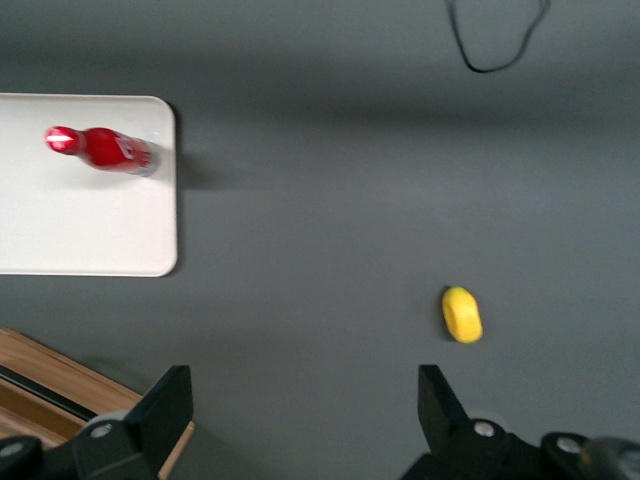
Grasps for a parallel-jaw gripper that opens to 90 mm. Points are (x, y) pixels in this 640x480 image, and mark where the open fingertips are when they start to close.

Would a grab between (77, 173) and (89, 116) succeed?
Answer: Yes

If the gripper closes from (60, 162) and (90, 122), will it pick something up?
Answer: Yes

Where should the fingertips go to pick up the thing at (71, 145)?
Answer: [[81, 167], [90, 123]]

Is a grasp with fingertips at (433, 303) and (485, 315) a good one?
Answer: Yes

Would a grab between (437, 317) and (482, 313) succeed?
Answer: Yes

